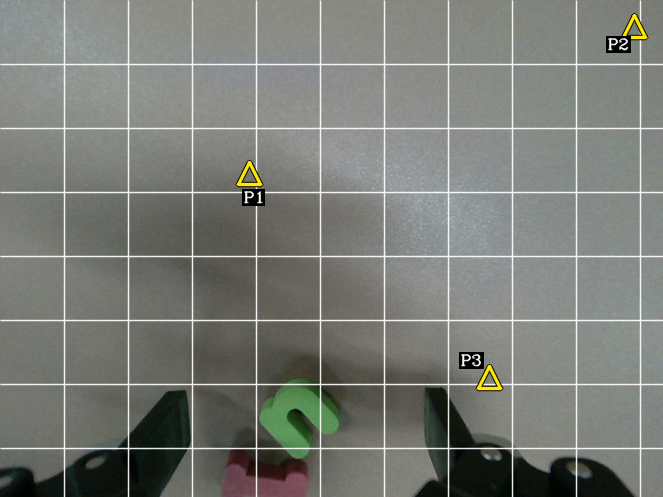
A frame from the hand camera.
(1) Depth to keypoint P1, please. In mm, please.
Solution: I'd say 143 millimeters.
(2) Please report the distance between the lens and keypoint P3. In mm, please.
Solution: Approximately 152 millimeters.
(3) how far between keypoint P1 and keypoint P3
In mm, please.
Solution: About 117 millimeters apart.
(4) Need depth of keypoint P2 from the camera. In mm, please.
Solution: I'd say 140 millimeters.
